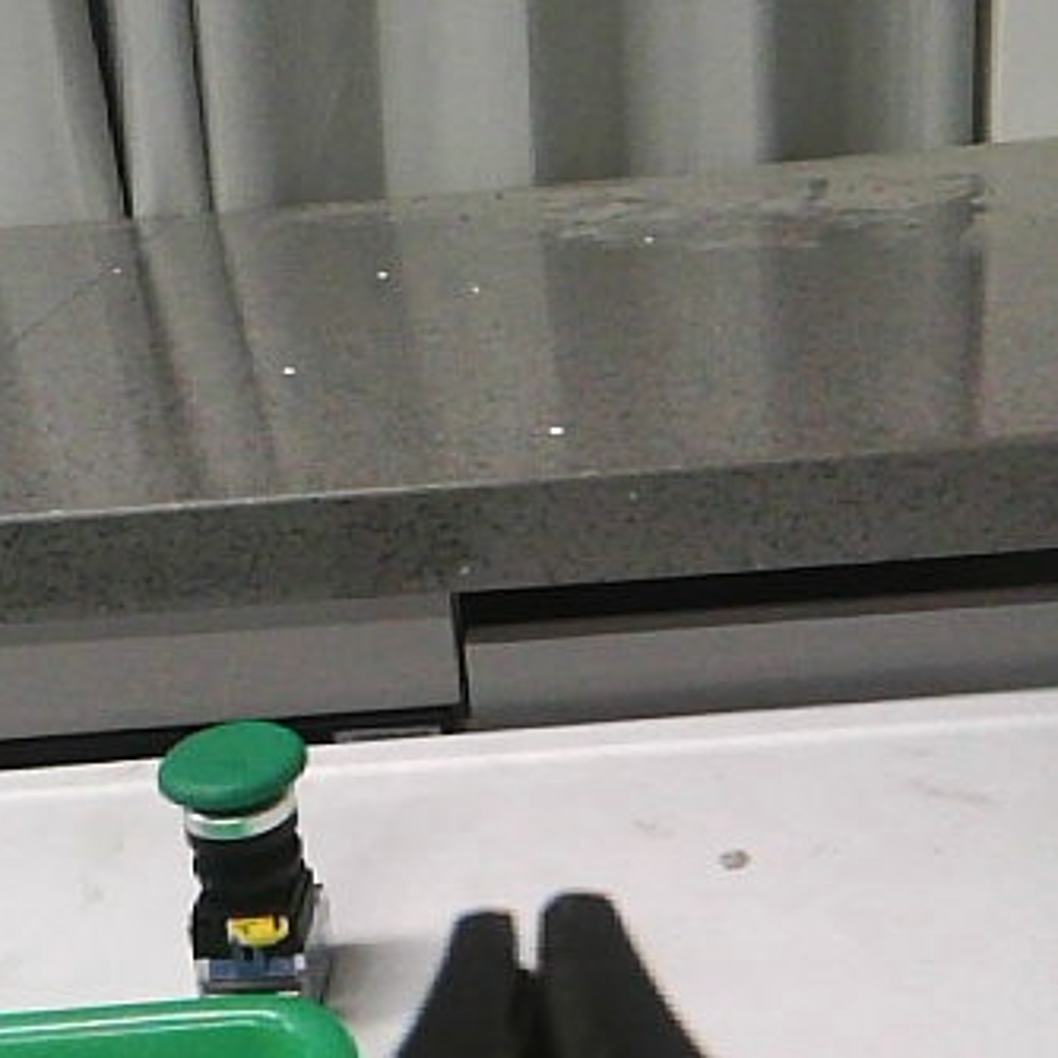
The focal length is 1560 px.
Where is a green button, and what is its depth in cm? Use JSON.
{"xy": [229, 771], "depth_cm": 39.3}
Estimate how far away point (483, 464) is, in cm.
53.0
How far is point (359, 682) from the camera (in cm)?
55.9
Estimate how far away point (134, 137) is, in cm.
109.5
